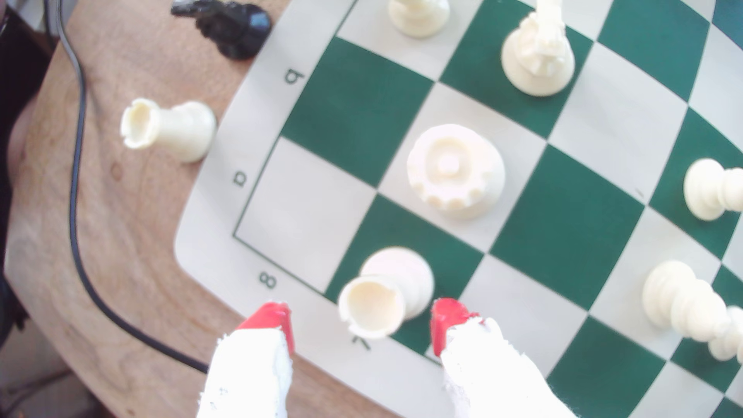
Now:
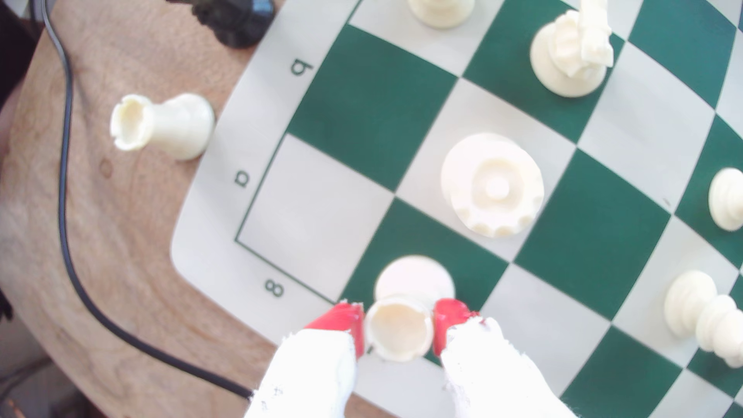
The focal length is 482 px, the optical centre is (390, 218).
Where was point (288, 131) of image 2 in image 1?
[282, 134]
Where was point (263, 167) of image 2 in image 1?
[259, 167]
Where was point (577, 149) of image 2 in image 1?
[548, 144]
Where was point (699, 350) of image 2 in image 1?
[683, 341]
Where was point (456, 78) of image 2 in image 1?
[433, 82]
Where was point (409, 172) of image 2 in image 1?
[390, 169]
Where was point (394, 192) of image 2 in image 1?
[376, 188]
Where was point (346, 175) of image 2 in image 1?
[333, 174]
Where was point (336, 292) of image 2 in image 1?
[323, 282]
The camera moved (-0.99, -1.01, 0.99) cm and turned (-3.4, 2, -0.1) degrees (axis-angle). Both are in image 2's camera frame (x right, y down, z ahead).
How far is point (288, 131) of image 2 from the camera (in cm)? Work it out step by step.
In image 1: (282, 134)
Lens distortion: small
Corrected for the turn = (282, 134) rotated by (3.4, -2, 0.1) degrees = (263, 103)
Parallax in y = 103 - 131 = -28 px
Pixels from centre = 103 - 218 = -115 px
Depth = (focal length × move down - pixels from centre × move ahead) / parallax = (482 × (-1.01) - (-115) × 0.99) / (-28) = (-486.82 - (-113.85)) / (-28) = -372.97 / (-28) = 13.3 cm
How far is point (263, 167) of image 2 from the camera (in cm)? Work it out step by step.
In image 1: (259, 167)
Lens distortion: small
Corrected for the turn = (259, 167) rotated by (3.4, -2, 0.1) degrees = (240, 137)
Parallax in y = 137 - 167 = -30 px
Pixels from centre = 137 - 218 = -81 px
Depth = (focal length × move down - pixels from centre × move ahead) / parallax = (482 × (-1.01) - (-81) × 0.99) / (-30) = (-486.82 - (-80.19)) / (-30) = -406.63 / (-30) = 13.6 cm
